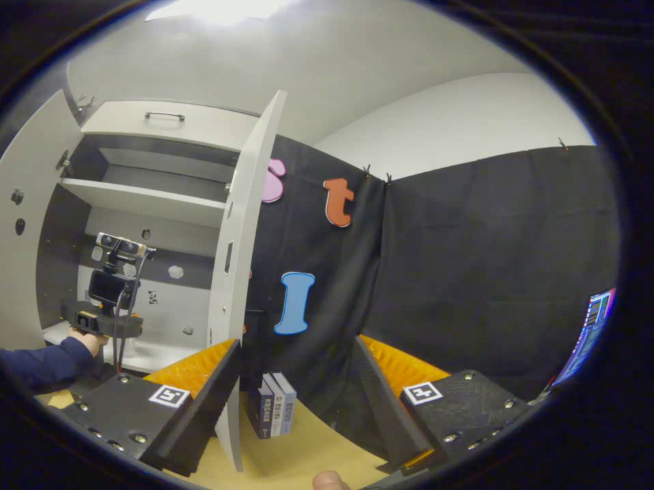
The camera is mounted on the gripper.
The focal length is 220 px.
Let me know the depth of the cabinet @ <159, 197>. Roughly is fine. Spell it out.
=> Thirty-five centimetres.
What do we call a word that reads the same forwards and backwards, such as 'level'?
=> Such a word is called a palindrome.
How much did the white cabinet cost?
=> The photo can't tell us that.
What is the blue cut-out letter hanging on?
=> A black curtain.
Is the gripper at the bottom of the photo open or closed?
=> The gripper is open, with a wide gap between its two jaws.
